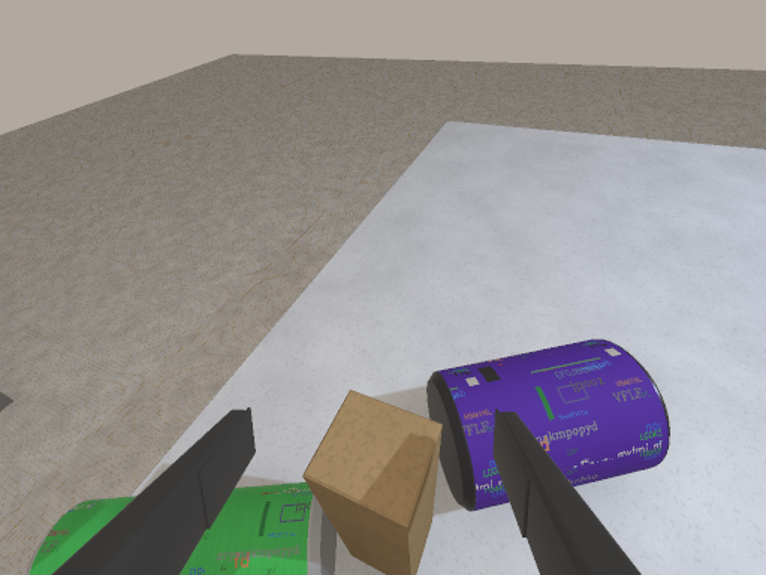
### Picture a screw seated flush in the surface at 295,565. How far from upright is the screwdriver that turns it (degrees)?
30

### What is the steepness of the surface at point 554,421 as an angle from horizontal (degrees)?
27

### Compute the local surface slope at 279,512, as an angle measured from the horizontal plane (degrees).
15

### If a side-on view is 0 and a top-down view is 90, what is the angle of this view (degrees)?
44

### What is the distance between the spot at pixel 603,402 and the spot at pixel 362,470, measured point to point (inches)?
5

